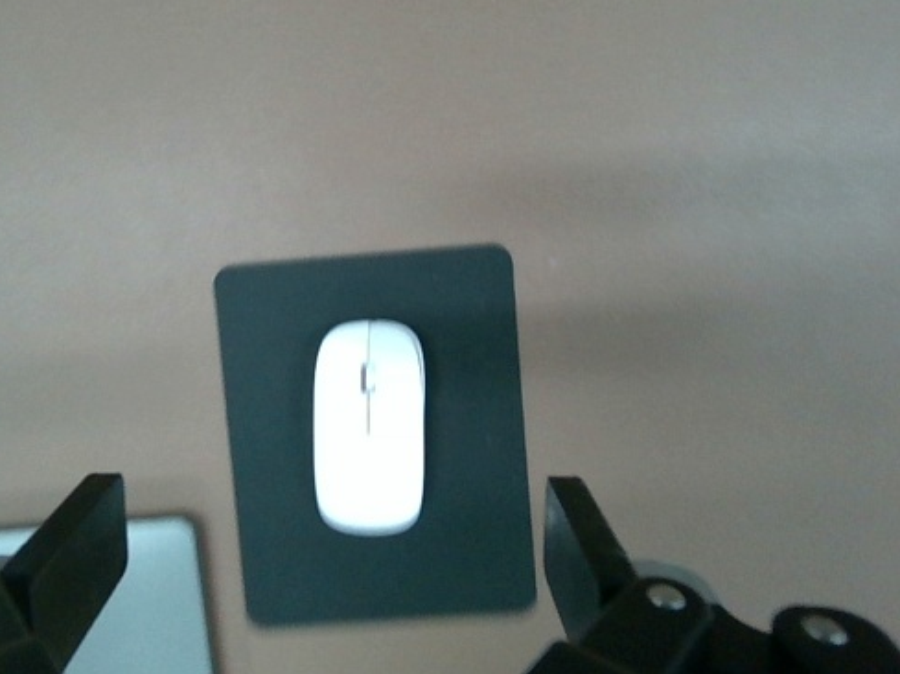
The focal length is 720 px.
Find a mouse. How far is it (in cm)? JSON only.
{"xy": [370, 374], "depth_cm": 36.2}
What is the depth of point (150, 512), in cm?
39.7
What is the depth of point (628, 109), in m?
0.38
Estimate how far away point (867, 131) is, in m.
0.38
